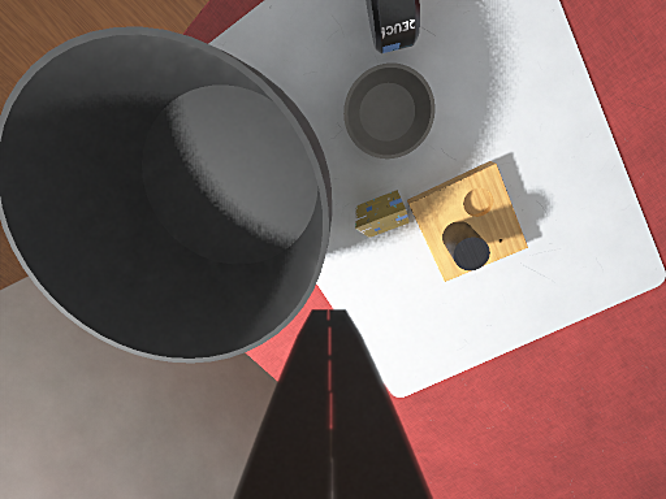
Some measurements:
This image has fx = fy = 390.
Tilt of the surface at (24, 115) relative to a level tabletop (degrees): 90
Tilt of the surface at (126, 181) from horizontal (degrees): 76
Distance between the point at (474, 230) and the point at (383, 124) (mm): 137
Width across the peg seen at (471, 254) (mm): 32
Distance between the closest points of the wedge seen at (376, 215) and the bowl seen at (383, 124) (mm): 37
